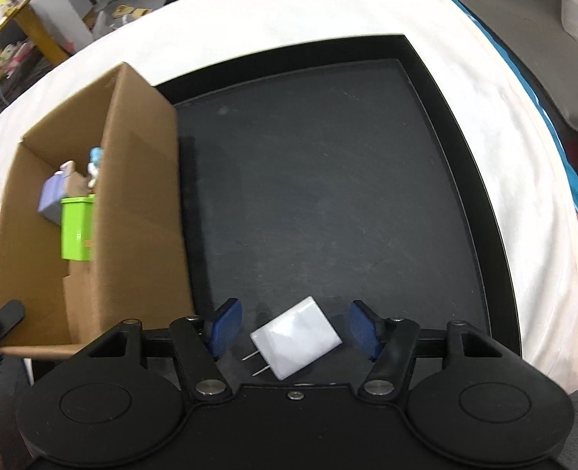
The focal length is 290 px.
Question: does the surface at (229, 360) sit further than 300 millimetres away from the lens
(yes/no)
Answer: No.

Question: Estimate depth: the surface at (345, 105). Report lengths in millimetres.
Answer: 230

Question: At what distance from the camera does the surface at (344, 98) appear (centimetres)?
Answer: 23.2

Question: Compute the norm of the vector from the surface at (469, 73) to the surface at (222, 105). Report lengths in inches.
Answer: 10.7

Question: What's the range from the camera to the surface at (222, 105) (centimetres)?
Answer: 24.9

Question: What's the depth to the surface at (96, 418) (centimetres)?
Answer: 3.9

